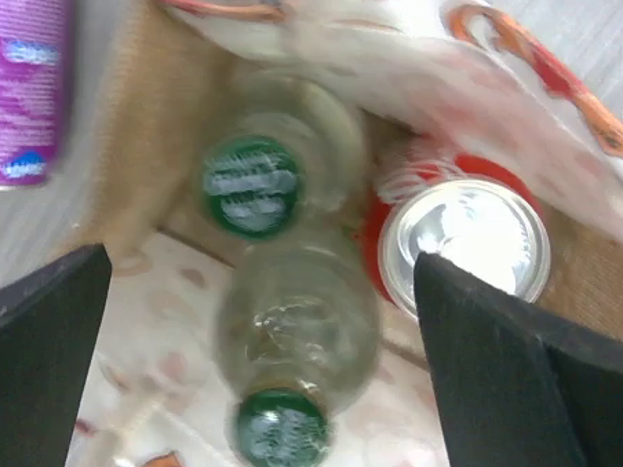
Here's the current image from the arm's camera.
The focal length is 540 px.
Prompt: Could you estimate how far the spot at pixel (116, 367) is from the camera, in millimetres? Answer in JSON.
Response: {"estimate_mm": 192}

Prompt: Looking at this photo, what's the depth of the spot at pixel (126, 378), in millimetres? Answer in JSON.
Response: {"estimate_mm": 192}

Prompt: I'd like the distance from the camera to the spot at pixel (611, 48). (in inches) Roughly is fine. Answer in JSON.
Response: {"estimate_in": 11}

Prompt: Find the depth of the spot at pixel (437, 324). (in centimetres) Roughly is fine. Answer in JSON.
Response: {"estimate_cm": 13}

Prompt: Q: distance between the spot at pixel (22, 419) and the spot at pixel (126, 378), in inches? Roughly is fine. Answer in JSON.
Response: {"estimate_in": 4}

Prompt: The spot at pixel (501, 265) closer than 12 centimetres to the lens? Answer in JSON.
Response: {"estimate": false}

